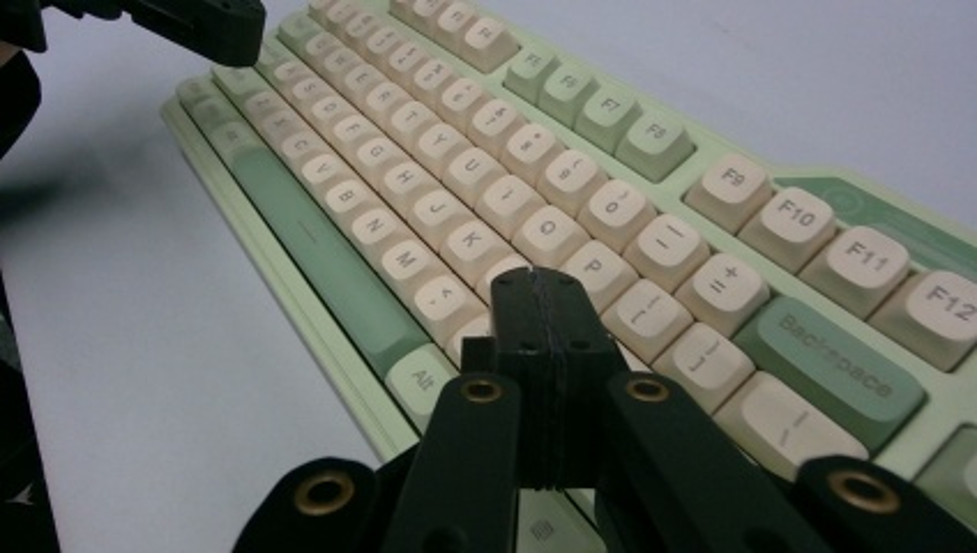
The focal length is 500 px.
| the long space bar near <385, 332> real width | 0.018 meters |
